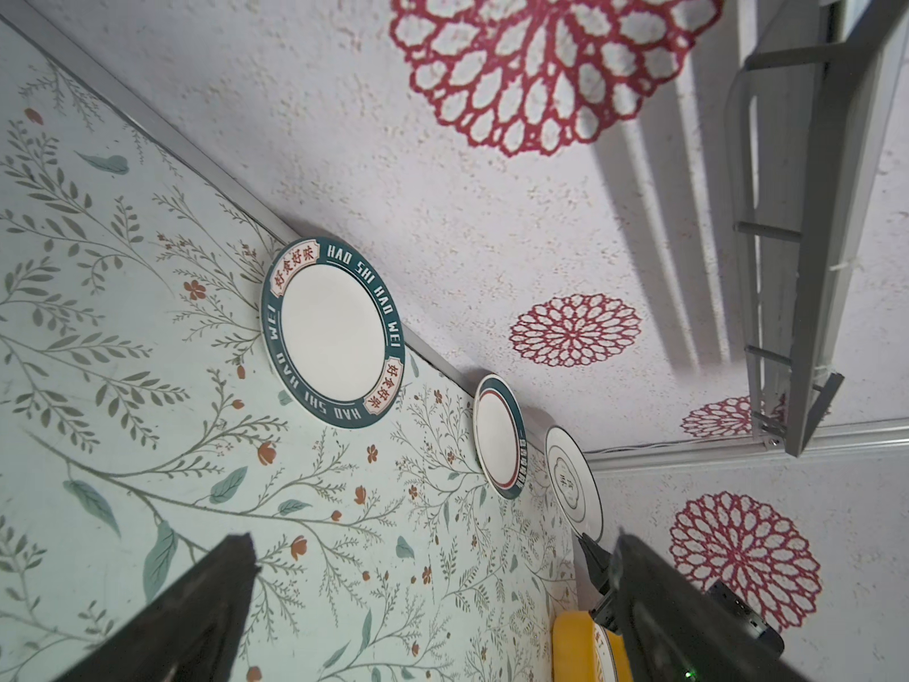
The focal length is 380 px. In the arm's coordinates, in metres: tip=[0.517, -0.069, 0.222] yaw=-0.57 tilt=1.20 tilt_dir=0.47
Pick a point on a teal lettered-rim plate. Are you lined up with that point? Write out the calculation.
Teal lettered-rim plate: at (334, 331)
Going straight down, the gripper lands at: (110, 551)
Gap right in the image ~ 0.132 m
Gap up in the image ~ 0.185 m
Image right, in the arm's axes = (cos(yaw), sin(yaw)) = (cos(-0.57), sin(-0.57)) = (0.842, -0.540)
Image up, in the arm's axes = (-sin(yaw), cos(yaw)) = (0.540, 0.842)
Move = gap right * image right + gap up * image up = 0.132 * (0.842, -0.540) + 0.185 * (0.540, 0.842) = (0.211, 0.084) m
Target = tip + move = (0.517, -0.069) + (0.211, 0.084) = (0.728, 0.015) m
Distance to move = sqrt(0.211**2 + 0.084**2) = 0.227 m
Lined up (within 0.02 m)? 0.227 >= 0.02, so no
